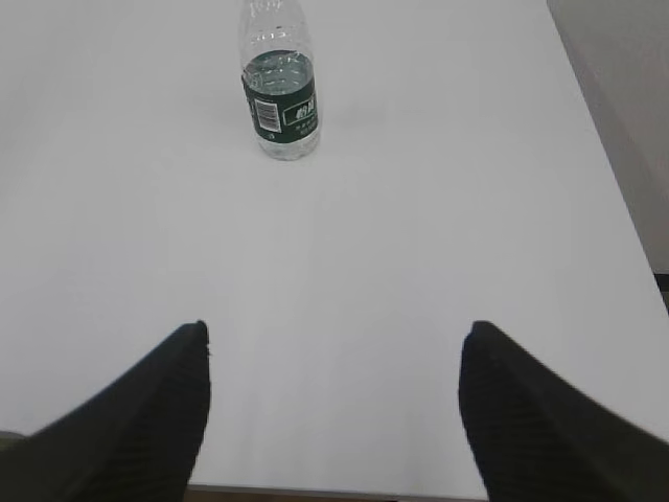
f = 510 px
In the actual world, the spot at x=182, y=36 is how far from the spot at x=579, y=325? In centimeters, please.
Approximately 52.2 centimeters.
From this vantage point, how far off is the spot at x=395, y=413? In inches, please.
Approximately 13.2 inches.
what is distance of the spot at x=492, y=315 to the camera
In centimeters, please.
Approximately 37.8 centimeters.
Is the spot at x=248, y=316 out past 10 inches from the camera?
Yes.
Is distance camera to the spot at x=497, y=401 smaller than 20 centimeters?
Yes.
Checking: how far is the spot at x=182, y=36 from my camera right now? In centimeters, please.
Approximately 60.9 centimeters.
